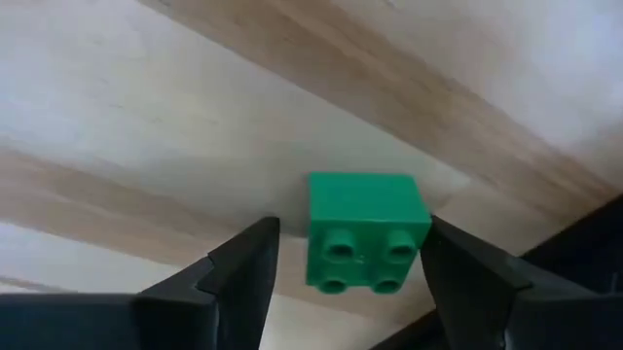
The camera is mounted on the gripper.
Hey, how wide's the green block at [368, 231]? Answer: About 32 mm
